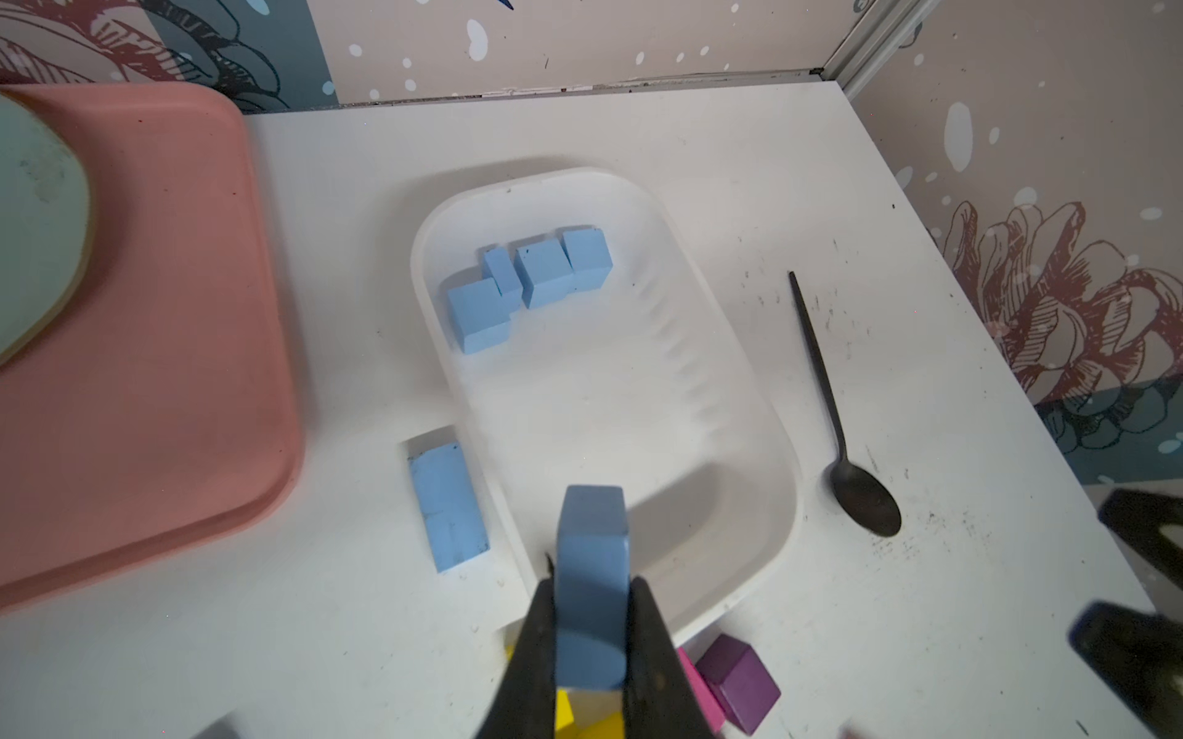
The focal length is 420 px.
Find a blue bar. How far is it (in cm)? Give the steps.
Pixel: (449, 505)
Opposite edges: (422, 514), (476, 498)
Size in pixels = sqrt((476 - 422)**2 + (514 - 498)**2) = 56 px
Physical size ~ 2.9 cm
Distance from the camera = focal length * physical size / size in pixels = 420 * 2.9 / 56 = 21.8 cm
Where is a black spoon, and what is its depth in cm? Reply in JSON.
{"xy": [832, 409], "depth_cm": 33.1}
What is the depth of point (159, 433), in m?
0.214
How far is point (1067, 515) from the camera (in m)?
0.369
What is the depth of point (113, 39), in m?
0.250
